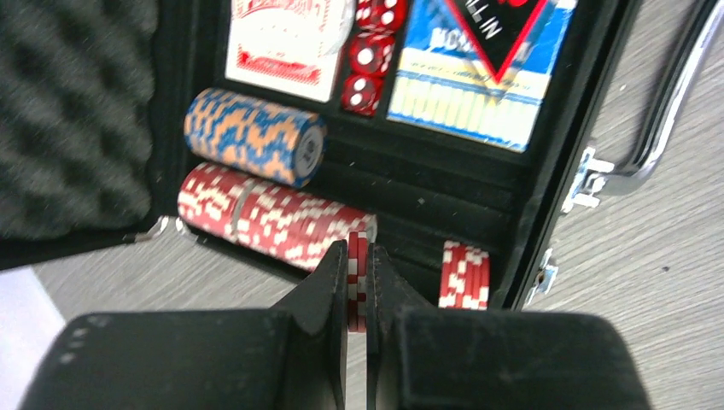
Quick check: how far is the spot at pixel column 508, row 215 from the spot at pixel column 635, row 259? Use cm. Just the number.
6.5
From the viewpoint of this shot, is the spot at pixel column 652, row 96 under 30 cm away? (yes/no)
Yes
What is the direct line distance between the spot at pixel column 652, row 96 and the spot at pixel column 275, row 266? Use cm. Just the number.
20.6
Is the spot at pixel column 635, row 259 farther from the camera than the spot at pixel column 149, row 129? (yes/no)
No
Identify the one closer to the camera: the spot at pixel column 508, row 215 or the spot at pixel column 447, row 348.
spot at pixel column 447, row 348
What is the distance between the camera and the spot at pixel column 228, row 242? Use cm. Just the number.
22.4
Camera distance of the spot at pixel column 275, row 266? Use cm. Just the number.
21.5
